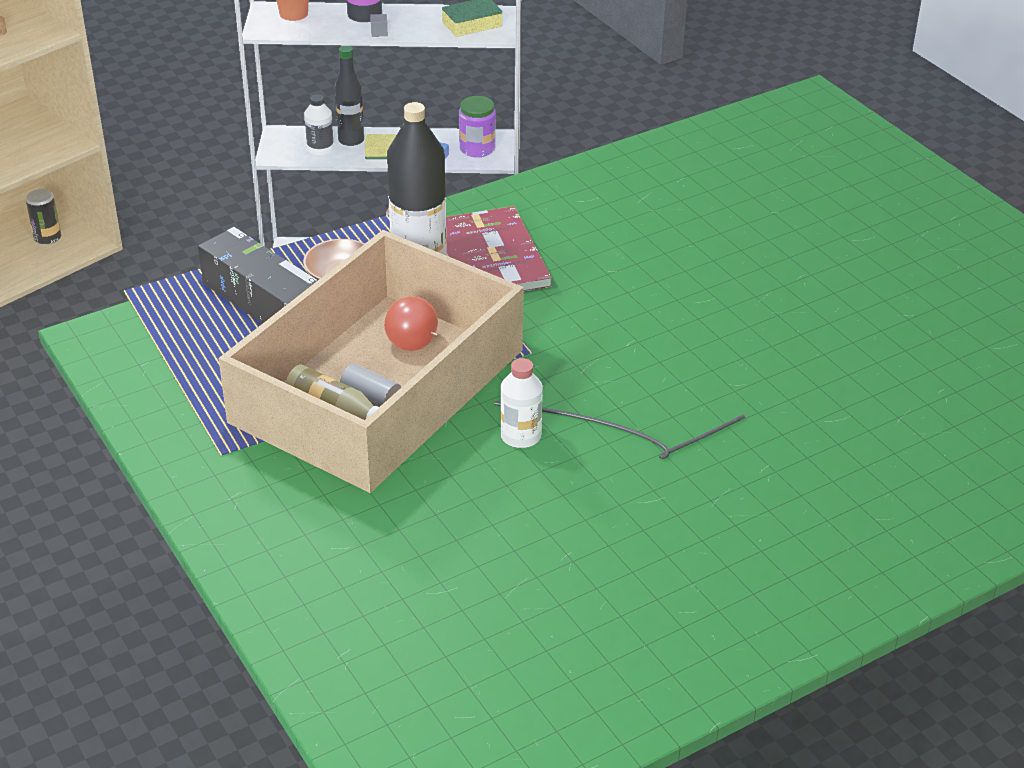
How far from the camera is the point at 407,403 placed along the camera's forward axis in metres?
2.337

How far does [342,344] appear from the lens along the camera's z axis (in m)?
2.587

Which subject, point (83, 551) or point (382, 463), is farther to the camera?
point (83, 551)

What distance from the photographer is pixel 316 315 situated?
2526mm

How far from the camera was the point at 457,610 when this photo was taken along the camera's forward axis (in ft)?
7.155

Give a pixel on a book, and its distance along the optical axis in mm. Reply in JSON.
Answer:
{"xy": [497, 246], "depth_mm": 2762}

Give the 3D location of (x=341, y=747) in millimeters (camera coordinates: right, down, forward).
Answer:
(-202, 431, 2013)

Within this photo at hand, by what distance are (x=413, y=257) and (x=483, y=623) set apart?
0.669 m

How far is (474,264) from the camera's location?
2723mm

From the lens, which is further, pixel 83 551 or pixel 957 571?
pixel 83 551

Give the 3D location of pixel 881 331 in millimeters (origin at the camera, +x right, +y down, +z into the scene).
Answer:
(573, -81, 2632)

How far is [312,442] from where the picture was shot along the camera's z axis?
2355 mm

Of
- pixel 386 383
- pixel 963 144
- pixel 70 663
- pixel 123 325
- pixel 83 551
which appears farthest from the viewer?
pixel 963 144

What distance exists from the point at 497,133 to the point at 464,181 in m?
0.444

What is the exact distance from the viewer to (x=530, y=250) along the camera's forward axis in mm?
2754

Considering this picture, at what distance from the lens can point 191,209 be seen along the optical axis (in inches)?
166.33

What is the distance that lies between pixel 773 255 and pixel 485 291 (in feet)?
1.746

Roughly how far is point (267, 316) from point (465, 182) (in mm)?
1790
